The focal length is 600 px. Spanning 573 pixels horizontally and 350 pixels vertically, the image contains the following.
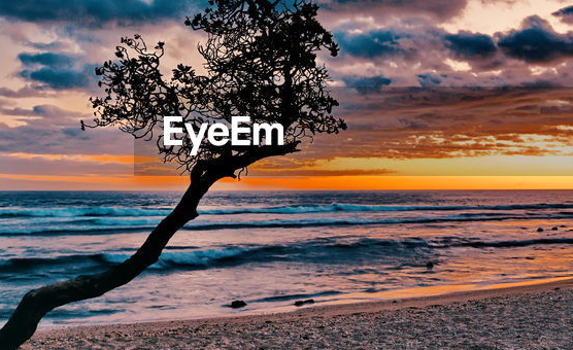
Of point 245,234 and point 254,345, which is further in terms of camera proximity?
point 245,234

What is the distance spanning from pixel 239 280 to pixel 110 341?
13121 millimetres

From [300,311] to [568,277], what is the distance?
1302cm

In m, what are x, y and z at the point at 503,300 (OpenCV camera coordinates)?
(6.72, 3.82, 18.16)

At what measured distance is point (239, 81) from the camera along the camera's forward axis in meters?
8.77

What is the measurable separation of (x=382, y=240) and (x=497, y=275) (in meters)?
16.1

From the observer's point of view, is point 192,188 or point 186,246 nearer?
point 192,188

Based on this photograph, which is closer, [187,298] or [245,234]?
[187,298]

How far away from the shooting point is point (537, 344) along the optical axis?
12.0 metres

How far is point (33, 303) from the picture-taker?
8074 mm

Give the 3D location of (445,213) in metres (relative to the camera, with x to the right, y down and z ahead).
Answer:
(21.24, 5.01, 77.73)

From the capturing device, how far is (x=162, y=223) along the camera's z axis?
8661 mm

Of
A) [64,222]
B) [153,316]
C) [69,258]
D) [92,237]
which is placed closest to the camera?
[153,316]

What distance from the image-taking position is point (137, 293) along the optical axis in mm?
23935

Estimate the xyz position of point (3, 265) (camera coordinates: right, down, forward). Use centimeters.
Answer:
(-1399, 440, 3143)

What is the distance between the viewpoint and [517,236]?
4615cm

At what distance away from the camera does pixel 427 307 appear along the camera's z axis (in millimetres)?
17660

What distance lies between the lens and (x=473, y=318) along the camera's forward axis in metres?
15.4

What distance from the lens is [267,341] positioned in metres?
13.7

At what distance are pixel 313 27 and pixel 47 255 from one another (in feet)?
101

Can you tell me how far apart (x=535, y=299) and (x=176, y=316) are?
11.1m

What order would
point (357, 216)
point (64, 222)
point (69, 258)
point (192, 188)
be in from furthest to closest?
point (357, 216), point (64, 222), point (69, 258), point (192, 188)

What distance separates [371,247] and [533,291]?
19357mm
